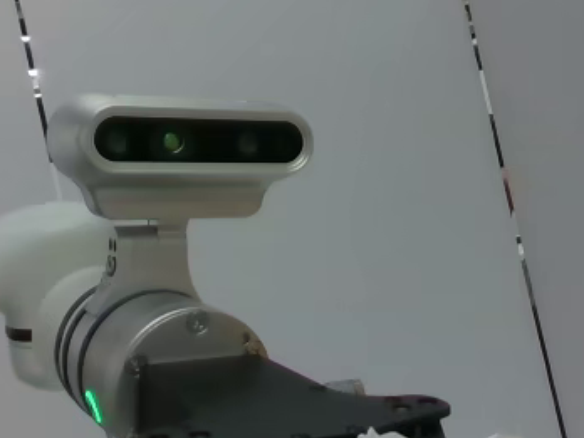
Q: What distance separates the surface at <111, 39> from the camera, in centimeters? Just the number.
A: 87.5
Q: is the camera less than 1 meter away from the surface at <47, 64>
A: Yes.
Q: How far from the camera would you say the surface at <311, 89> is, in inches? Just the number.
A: 36.2
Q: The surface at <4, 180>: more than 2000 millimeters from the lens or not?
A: No.
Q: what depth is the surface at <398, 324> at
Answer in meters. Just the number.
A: 0.937
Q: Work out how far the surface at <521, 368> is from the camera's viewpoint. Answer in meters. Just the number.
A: 0.966
